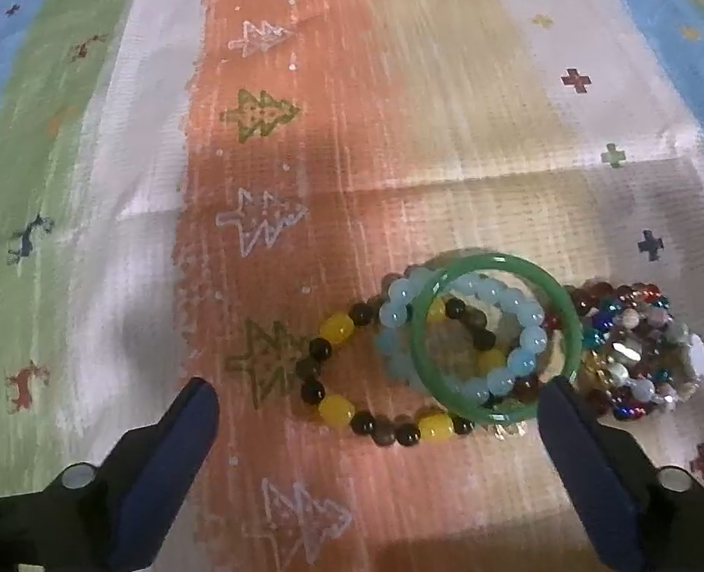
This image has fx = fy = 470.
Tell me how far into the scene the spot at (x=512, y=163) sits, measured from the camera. 22.6 cm
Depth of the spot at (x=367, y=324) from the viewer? 20.0 cm
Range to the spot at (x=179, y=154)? 23.2 cm
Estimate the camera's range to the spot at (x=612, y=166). 22.2 cm
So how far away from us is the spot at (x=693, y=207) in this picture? 20.9 cm
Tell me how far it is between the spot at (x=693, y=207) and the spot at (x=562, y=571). 20.3 cm
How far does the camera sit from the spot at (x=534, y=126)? 23.3 cm
